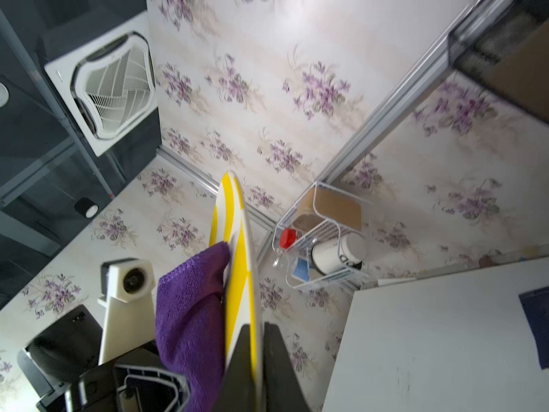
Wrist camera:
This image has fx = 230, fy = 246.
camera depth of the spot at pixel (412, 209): 23.4 inches
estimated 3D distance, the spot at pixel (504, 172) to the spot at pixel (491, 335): 11.0 inches
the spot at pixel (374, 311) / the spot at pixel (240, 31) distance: 32.0 inches
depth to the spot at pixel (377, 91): 17.5 inches
